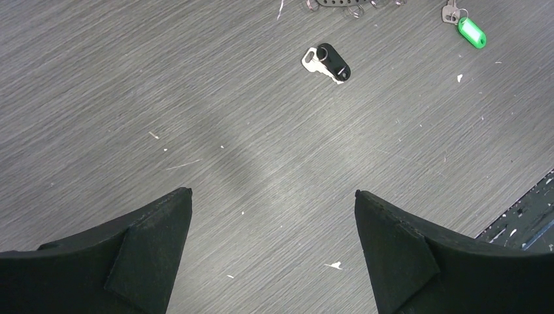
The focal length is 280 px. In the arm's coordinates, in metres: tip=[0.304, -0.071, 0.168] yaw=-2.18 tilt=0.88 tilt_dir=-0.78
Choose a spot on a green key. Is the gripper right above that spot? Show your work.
Green key: at (470, 31)
Where the gripper would land: (244, 174)
Offset right in the image ~ 0.279 m
Offset up in the image ~ 0.177 m
Image right, in the arm's axes = (cos(yaw), sin(yaw)) = (cos(-2.18), sin(-2.18)) = (-0.572, -0.820)
Image up, in the arm's axes = (-sin(yaw), cos(yaw)) = (0.820, -0.572)
Move = offset right * image right + offset up * image up = 0.279 * (-0.572, -0.820) + 0.177 * (0.820, -0.572) = (-0.014, -0.330) m
New position = tip + move = (0.304, -0.071) + (-0.014, -0.330) = (0.290, -0.401) m
Distance to move = sqrt((-0.014)**2 + (-0.330)**2) = 0.330 m
Lined up (within 0.02 m)? 0.330 >= 0.02, so no
